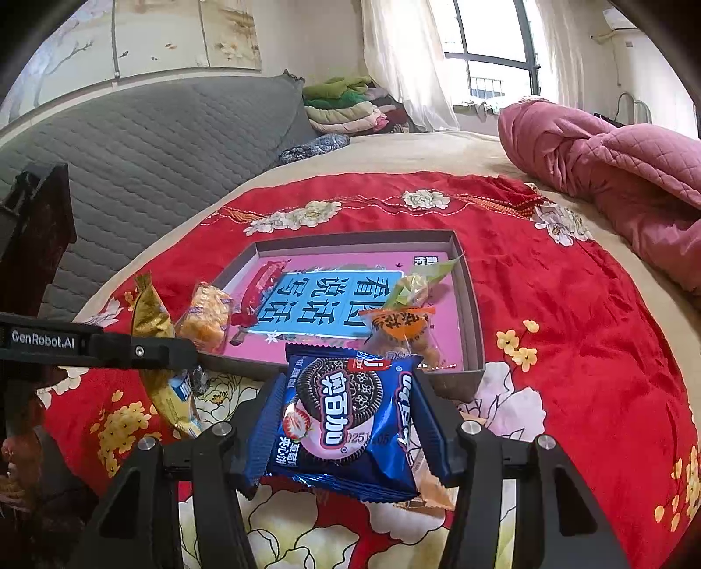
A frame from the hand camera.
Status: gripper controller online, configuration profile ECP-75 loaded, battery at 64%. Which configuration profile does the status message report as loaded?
ECP-75
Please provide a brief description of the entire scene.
The photo shows a bed with a red floral cover, on which several wrapped snacks lie in and around a shallow box. A dark gripper in the foreground has a blue cookie packet between its jaws, and another dark device is visible at the left. A grey padded headboard, folded fabrics, a pink quilt and a curtained window appear behind.
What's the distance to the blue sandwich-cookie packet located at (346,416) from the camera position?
9.6 cm
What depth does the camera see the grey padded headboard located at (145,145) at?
54.1 cm
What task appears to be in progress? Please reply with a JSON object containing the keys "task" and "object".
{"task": "moving packaged snacks into or out of a shallow box", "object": "blue cookie packet"}
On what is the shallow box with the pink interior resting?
On a red floral bedspread.
